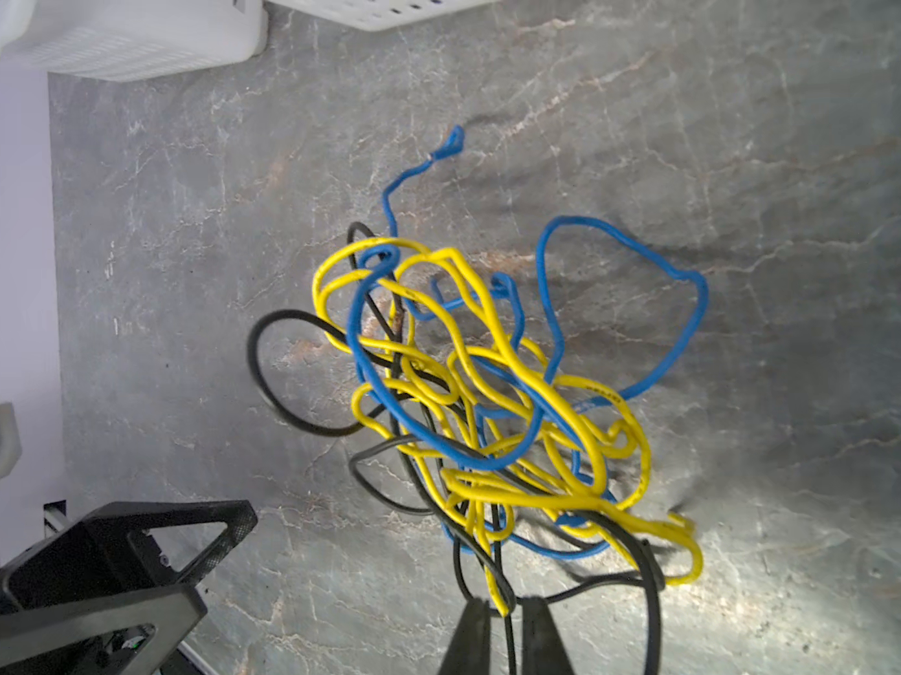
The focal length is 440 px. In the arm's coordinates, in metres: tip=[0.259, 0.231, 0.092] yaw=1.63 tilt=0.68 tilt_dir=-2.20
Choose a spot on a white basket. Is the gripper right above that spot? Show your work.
White basket: pixel (98, 39)
Where the gripper would land: (614, 506)
Error right in the image ≈ -0.239 m
Error up in the image ≈ 0.198 m
Image right, in the arm's axes = (cos(yaw), sin(yaw)) = (cos(1.63), sin(1.63)) = (-0.059, 0.998)
Image up, in the arm's axes = (-sin(yaw), cos(yaw)) = (-0.998, -0.059)
Move = error right × image right + error up × image up = -0.239 × (-0.059, 0.998) + 0.198 × (-0.998, -0.059) = (-0.184, -0.250) m
Target = tip + move = (0.259, 0.231) + (-0.184, -0.250) = (0.075, -0.019) m
Length of the move = √((-0.184)² + (-0.250)²) = 0.310 m
Lined up (within 0.02 m)? 0.310 ≥ 0.02, so no
